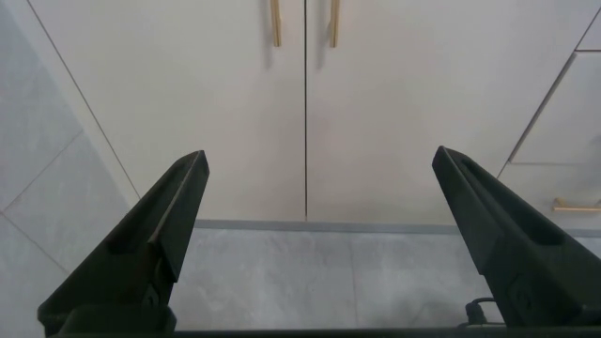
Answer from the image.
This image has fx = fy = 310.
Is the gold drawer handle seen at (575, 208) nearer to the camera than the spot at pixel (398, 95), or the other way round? the spot at pixel (398, 95)
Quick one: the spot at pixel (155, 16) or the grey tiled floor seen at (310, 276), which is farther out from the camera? the grey tiled floor seen at (310, 276)
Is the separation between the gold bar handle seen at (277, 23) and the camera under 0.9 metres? yes
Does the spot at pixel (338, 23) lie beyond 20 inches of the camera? no
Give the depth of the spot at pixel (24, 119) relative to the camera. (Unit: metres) 0.47 metres
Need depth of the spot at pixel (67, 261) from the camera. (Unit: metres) 0.56 metres
